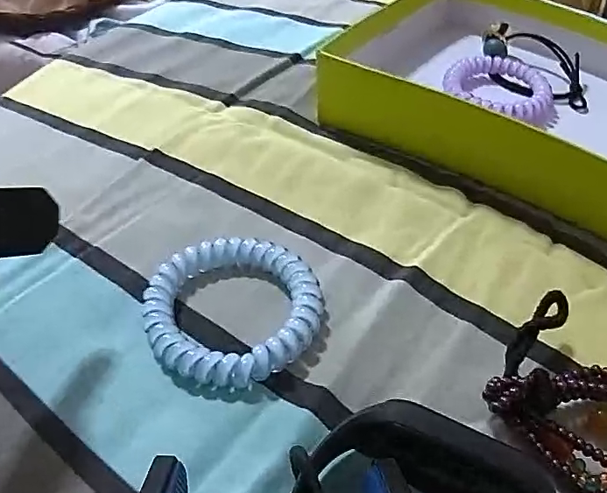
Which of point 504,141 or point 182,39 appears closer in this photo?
point 504,141

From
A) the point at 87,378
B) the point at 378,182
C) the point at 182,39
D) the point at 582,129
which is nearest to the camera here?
the point at 87,378

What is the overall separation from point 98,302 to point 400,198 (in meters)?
0.110

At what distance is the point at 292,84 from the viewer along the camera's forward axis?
0.253 meters

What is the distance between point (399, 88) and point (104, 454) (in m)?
0.156

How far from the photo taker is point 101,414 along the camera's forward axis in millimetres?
136

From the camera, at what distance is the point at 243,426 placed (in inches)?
5.23

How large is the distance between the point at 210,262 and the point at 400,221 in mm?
66

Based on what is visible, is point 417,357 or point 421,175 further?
point 421,175

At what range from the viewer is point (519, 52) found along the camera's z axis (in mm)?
281

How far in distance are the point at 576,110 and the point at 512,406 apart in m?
0.175

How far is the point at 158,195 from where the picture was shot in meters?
0.200

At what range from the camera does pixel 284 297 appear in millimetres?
163

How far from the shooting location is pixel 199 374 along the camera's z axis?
141mm

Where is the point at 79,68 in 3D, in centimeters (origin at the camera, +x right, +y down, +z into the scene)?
(-13.1, -11.2, 29.4)

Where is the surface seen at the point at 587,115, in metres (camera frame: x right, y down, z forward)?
(0.137, -0.069, 0.233)

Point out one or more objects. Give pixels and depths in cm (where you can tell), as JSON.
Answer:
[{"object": "coil tie", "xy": [231, 320]}, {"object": "black band", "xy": [450, 460]}, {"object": "purple coil", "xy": [503, 88], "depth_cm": 24.6}, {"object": "green tray", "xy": [538, 162], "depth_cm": 17.4}, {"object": "striped cloth", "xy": [12, 451], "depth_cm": 12.7}, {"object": "black tie", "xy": [564, 66]}]

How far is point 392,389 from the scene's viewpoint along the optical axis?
13.9cm
